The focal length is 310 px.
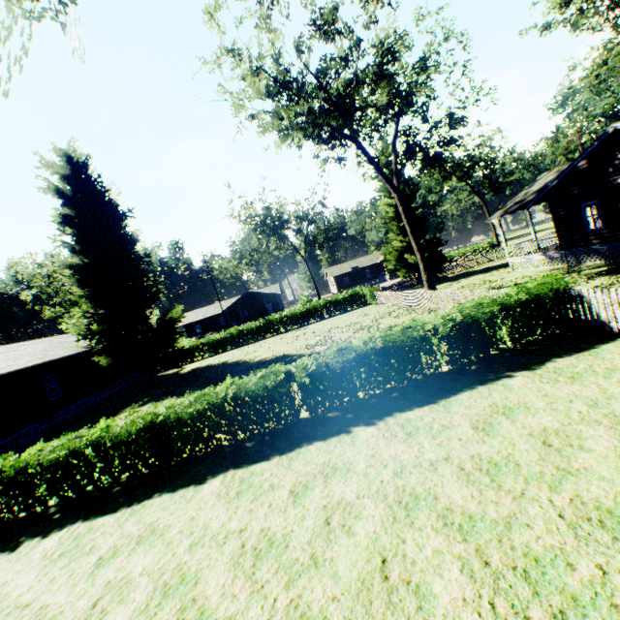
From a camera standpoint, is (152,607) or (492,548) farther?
(152,607)

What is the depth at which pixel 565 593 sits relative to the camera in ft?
10.6

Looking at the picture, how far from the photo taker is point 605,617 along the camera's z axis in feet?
9.67

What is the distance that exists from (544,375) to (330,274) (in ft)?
200

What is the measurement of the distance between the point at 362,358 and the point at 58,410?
73.0ft

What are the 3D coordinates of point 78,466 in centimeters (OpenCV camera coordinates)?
(-664, 449, 891)

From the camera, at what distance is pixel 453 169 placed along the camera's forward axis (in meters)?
54.1

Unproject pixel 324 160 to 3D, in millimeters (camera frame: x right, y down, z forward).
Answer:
(1264, -13466, 27891)

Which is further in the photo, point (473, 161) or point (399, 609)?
point (473, 161)

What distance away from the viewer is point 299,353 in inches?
787

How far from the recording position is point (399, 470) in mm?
5914

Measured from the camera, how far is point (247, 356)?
25234 mm

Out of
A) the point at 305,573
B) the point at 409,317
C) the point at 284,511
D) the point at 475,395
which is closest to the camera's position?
the point at 305,573

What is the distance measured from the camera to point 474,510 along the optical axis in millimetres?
4547

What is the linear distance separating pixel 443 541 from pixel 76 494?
9.61m

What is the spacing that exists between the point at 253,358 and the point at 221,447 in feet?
46.0

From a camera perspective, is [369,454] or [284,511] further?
[369,454]

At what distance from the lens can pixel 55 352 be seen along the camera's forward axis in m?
22.0

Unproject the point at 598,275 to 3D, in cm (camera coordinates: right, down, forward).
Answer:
(1427, -170, 1535)

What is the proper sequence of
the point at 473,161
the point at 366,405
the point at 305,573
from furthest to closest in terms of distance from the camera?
1. the point at 473,161
2. the point at 366,405
3. the point at 305,573

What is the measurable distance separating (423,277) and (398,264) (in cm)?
1395

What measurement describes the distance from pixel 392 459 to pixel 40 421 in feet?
73.7

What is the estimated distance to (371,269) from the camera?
224ft
